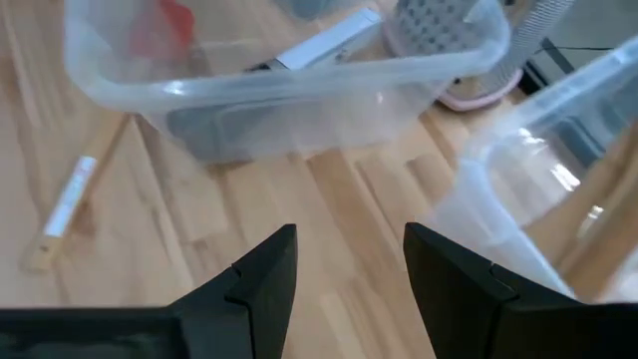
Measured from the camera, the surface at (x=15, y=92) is 312 mm away.
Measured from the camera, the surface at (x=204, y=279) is 268 mm away.
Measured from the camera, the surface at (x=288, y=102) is 214 mm away.
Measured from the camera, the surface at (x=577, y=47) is 421 mm away.
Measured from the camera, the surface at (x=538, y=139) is 361 mm away.
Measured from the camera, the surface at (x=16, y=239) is 262 mm away.
